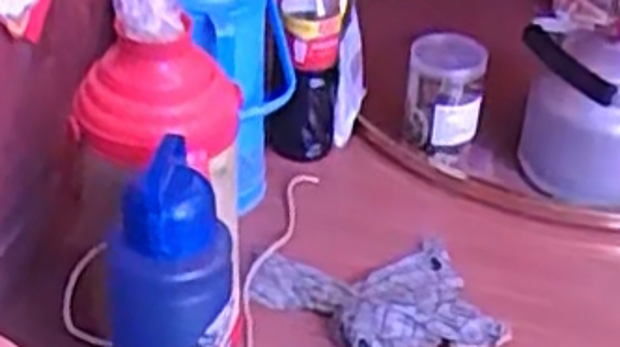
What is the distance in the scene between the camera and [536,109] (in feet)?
4.523

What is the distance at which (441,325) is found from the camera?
114.5 centimetres

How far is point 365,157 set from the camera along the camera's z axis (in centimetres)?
141.8

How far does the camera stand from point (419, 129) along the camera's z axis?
1.396 m

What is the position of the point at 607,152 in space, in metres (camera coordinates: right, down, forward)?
(0.359, -0.026, 1.334)

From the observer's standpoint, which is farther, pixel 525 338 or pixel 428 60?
pixel 428 60

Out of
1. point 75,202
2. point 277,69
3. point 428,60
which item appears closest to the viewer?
point 75,202

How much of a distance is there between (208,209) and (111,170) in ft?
0.687

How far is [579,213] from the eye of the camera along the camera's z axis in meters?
1.291

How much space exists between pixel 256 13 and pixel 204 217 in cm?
36.9

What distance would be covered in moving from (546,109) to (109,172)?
567 millimetres

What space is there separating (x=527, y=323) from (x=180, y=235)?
473 millimetres

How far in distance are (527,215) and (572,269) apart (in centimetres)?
11.3

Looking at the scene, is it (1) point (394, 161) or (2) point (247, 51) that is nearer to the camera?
(2) point (247, 51)

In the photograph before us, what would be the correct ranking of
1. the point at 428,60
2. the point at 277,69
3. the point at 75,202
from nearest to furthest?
the point at 75,202
the point at 277,69
the point at 428,60

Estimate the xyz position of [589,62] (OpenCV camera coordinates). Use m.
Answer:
(0.330, -0.131, 1.313)

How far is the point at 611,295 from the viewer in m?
1.165

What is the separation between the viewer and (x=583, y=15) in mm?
1671

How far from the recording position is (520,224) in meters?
1.303

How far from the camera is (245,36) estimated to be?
119.0cm

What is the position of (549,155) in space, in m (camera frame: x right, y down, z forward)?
(0.302, -0.022, 1.393)

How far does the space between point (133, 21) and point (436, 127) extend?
1.762ft

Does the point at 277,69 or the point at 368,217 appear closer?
the point at 277,69
